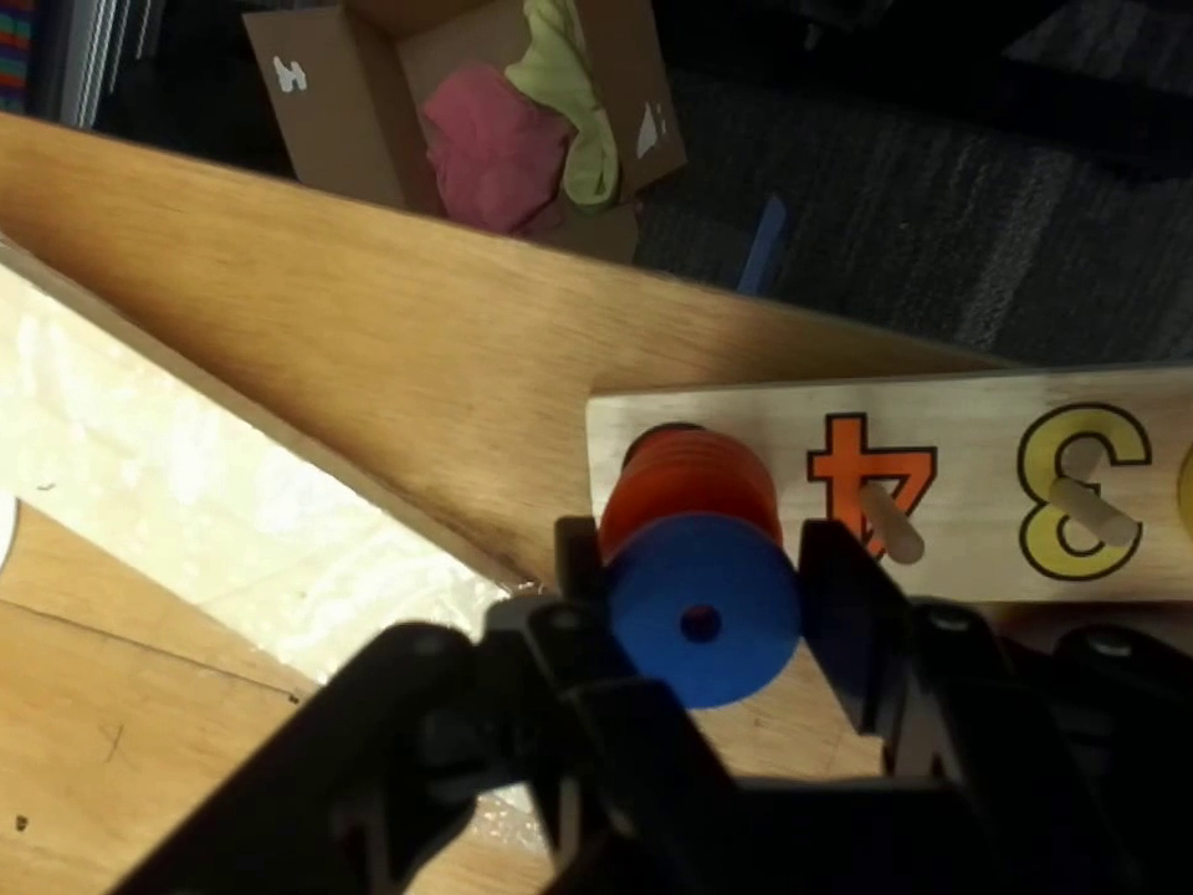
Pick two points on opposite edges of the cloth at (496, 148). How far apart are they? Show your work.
Real span: about 15.7 cm
Edge pixels: (429, 140), (563, 157)
Span in the image = sqrt((563 - 429)^2 + (157 - 140)^2) = 135 px
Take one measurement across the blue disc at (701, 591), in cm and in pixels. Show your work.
Real span: about 3.5 cm
Edge pixels: (686, 515), (724, 704)
Span in the image = sqrt((724 - 686)^2 + (704 - 515)^2) = 193 px
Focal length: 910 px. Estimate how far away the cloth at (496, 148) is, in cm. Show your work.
Depth = focal length * real span / span in the image = 910 * 15.7 / 135 = 105.8 cm
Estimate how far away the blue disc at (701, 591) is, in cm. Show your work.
Depth = focal length * real span / span in the image = 910 * 3.5 / 193 = 16.5 cm
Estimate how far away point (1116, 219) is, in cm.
96.8
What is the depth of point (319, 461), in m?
0.228
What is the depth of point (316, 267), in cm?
23.9
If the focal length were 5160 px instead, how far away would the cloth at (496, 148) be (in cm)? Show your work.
Depth = focal length * real span / span in the image = 5160 * 15.7 / 135 = 600.1 cm
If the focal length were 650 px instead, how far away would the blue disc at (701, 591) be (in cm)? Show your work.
Depth = focal length * real span / span in the image = 650 * 3.5 / 193 = 11.8 cm
